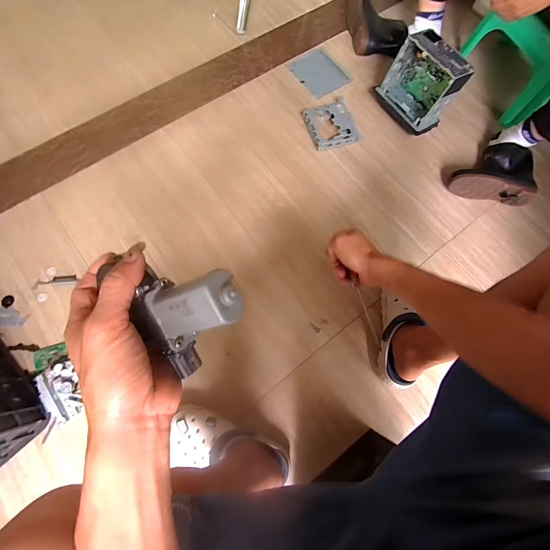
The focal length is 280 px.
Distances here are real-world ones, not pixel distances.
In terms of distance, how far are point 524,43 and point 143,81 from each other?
1072 millimetres

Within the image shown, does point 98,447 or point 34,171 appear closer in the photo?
point 98,447

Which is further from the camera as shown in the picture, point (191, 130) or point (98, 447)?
point (191, 130)

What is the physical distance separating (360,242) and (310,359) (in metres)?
0.336

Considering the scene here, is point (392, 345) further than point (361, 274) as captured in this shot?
Yes

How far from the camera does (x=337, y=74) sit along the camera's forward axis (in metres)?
0.913

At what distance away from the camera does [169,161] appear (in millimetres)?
812

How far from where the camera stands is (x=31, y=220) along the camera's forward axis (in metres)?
0.740

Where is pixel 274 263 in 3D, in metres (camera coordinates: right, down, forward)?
(-0.001, -0.031, 0.744)

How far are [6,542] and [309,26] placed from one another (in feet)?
4.634

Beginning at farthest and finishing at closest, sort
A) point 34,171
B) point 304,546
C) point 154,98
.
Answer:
point 154,98, point 34,171, point 304,546

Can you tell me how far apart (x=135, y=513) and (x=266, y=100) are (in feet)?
3.210

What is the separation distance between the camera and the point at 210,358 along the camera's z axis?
0.656 meters

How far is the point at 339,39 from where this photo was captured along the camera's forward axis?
3.111 ft

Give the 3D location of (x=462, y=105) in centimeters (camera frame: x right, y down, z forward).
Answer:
(55.6, -50.3, 84.5)

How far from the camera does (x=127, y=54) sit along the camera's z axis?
2.988ft

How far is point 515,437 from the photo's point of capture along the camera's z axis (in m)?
0.321

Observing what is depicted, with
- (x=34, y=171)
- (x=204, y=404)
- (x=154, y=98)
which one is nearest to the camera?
(x=204, y=404)

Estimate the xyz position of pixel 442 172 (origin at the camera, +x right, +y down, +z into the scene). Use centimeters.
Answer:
(48.9, -29.9, 83.3)

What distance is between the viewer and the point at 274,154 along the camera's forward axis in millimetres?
826

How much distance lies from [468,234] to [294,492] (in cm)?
76.3

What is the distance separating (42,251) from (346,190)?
2.668ft

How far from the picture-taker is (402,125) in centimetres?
85.1
